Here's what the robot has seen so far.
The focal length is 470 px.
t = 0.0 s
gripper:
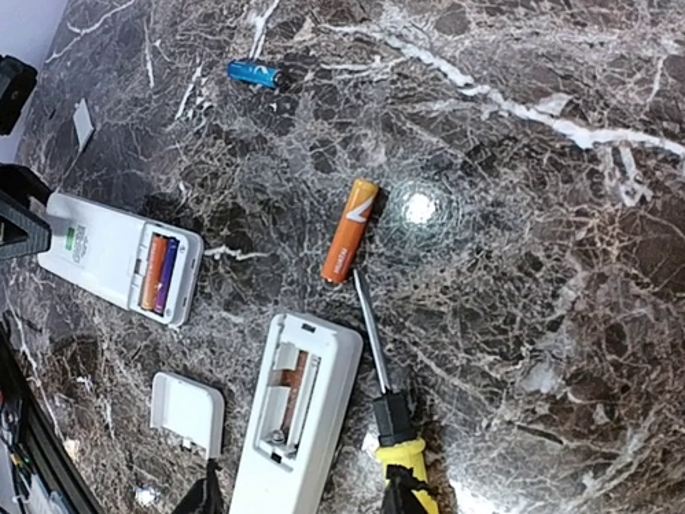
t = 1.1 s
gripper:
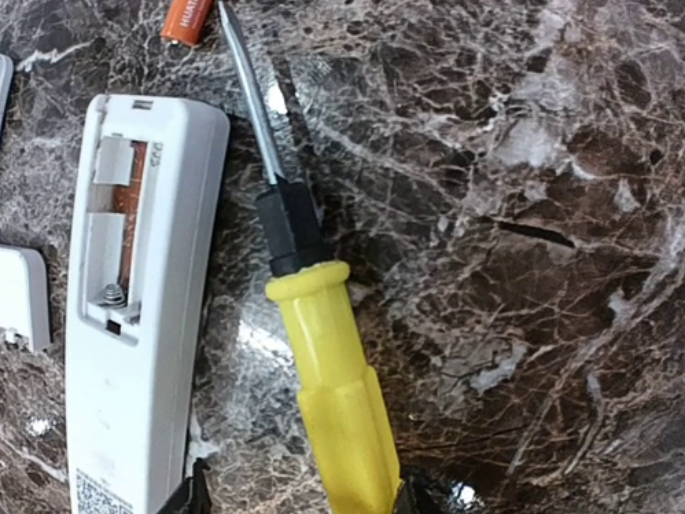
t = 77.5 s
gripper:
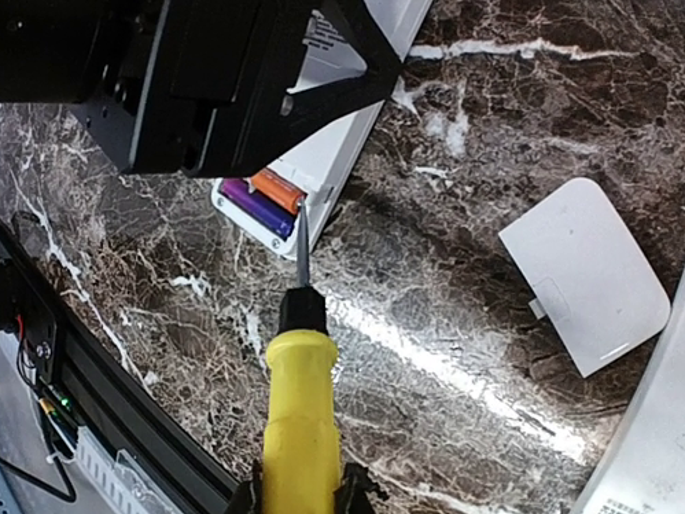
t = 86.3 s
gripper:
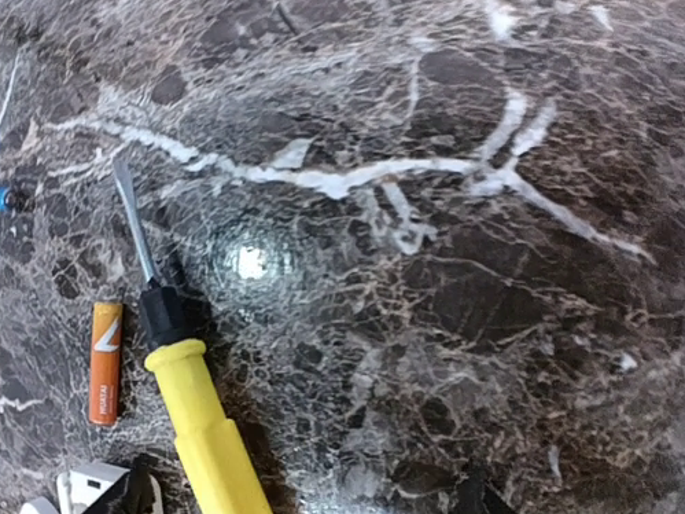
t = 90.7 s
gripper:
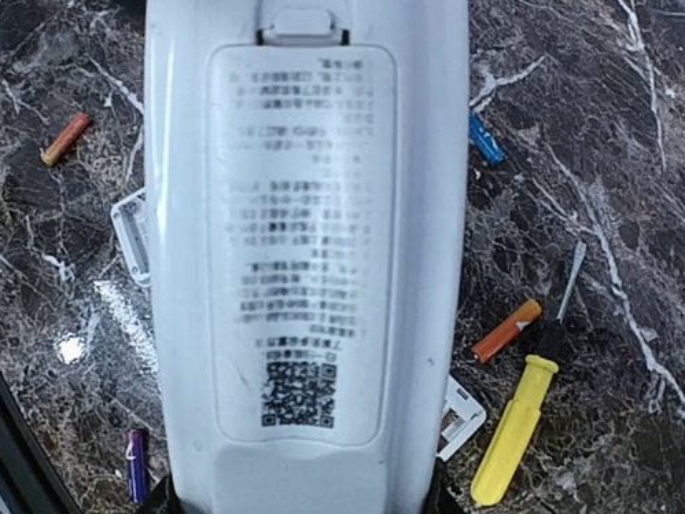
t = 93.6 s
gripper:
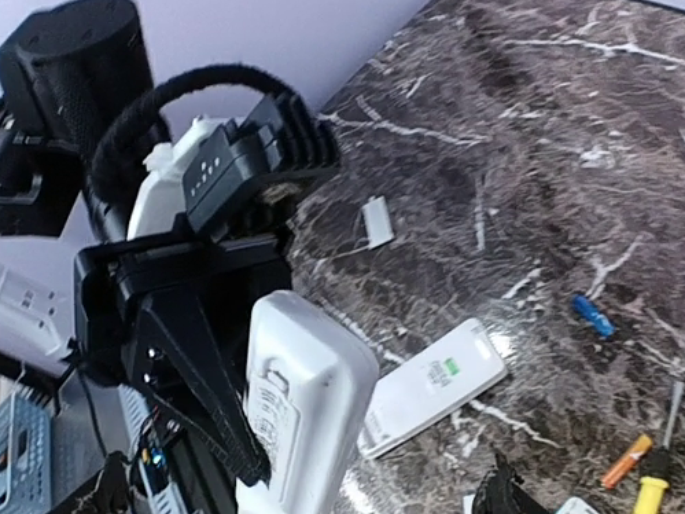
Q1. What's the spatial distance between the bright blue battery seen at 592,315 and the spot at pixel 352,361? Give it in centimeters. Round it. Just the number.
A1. 26

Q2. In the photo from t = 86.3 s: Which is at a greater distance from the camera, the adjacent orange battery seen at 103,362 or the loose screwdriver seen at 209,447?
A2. adjacent orange battery

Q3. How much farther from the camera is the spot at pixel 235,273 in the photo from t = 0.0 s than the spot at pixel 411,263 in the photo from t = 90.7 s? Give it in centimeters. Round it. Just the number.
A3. 17

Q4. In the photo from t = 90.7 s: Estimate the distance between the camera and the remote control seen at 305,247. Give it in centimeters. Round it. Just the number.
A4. 6

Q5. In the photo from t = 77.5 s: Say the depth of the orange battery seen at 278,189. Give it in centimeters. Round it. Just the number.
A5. 18

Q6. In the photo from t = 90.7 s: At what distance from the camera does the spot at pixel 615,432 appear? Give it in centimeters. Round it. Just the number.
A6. 23

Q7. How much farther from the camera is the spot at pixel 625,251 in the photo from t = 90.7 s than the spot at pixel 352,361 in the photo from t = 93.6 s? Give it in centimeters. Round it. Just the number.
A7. 11

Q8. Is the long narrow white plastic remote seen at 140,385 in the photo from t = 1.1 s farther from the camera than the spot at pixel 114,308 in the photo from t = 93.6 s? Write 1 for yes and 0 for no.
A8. 0

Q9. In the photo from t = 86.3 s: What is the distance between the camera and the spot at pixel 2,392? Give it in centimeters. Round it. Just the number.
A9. 17

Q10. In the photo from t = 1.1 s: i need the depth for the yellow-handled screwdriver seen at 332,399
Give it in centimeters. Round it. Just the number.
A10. 10

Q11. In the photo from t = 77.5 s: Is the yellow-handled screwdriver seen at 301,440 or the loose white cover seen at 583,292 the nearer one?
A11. yellow-handled screwdriver

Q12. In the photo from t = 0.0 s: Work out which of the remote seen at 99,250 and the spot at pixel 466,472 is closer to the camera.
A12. spot at pixel 466,472

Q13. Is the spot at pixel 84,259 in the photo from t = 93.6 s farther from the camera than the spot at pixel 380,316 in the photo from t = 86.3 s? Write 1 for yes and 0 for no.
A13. 1

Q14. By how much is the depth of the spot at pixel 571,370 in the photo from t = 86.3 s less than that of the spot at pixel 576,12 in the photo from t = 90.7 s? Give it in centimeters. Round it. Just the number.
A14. 17

